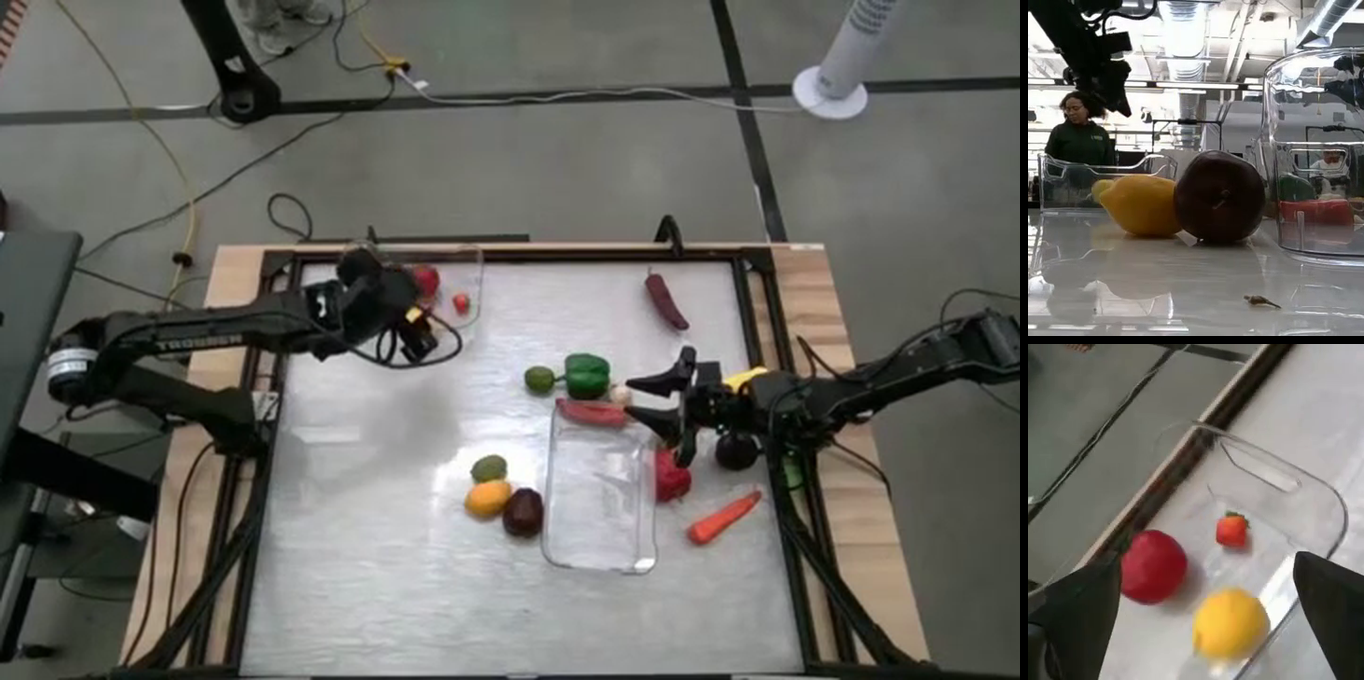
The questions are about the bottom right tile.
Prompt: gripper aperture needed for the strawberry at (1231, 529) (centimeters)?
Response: Maybe 3.3 centimeters.

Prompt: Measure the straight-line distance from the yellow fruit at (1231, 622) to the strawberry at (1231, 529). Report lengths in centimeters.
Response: 9.5 centimeters or so.

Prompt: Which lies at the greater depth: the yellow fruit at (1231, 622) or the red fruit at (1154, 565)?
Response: The red fruit is the more distant one.

